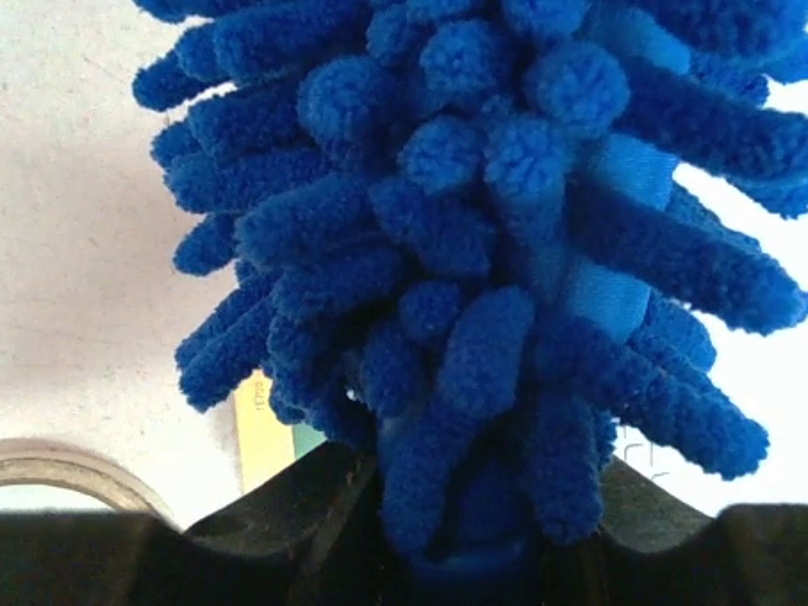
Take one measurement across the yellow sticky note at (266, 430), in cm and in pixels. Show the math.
Real span ≈ 1.6 cm
Endpoints: (238, 433), (290, 428)
Span in the image = √((290 - 238)² + (433 - 428)²) = 52 px
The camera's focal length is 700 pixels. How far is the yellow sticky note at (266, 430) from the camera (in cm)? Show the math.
Depth = focal length · real span / span in the image = 700 · 1.6 / 52 = 21.5 cm
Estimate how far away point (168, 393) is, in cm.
22.4
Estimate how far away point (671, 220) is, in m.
0.078
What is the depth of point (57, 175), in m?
0.210
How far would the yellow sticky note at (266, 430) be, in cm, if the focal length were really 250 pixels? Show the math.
Depth = focal length · real span / span in the image = 250 · 1.6 / 52 = 7.7 cm
